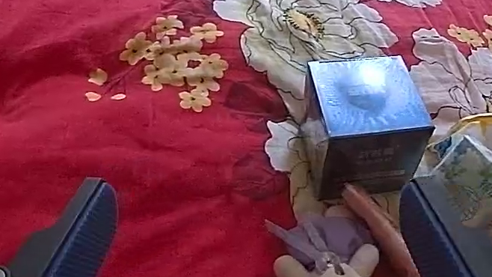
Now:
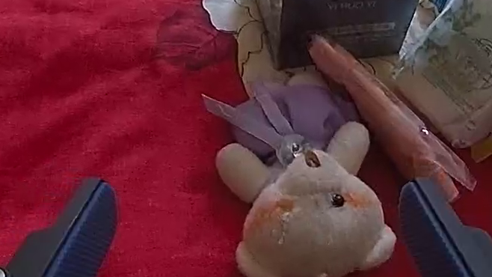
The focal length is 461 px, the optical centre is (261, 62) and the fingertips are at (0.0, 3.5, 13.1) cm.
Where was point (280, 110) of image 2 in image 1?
[319, 234]
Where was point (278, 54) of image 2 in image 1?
[319, 189]
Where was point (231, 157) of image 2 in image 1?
[284, 264]
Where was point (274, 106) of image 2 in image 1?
[315, 231]
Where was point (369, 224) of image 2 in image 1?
out of view
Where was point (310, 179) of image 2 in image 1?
out of view
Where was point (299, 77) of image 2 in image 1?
[334, 209]
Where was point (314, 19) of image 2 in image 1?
[347, 166]
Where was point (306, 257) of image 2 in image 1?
out of view
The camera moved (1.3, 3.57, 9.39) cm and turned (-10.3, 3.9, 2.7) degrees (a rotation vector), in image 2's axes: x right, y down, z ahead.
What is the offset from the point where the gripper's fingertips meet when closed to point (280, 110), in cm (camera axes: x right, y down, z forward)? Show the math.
Same point in image 1: (319, 234)
Lens distortion: too large to triangulate
Estimated depth ~ 20.0 cm
Right of the camera = (x - centre x) * depth / focal length = (280 - 261) * 20.0 / 461 = 0.8 cm
Down from the camera = (y - centre y) * depth / focal length = (110 - 62) * 20.0 / 461 = 2.1 cm
From the fingertips = (right, down, depth) - fingertips = (0.8, 2.1, 20.0) - (0.0, 3.5, 13.1) = (0.8, -1.4, 6.9) cm
Between the fingers? no
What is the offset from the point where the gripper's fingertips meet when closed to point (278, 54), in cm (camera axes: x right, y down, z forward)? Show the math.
Same point in image 1: (319, 189)
Lens distortion: too large to triangulate
Estimated depth ~ 23.3 cm
Right of the camera = (x - centre x) * depth / focal length = (278 - 261) * 23.3 / 461 = 0.9 cm
Down from the camera = (y - centre y) * depth / focal length = (54 - 62) * 23.3 / 461 = -0.4 cm
From the fingertips = (right, down, depth) - fingertips = (0.9, -0.4, 23.3) - (0.0, 3.5, 13.1) = (0.9, -3.9, 10.2) cm
Between the fingers? no
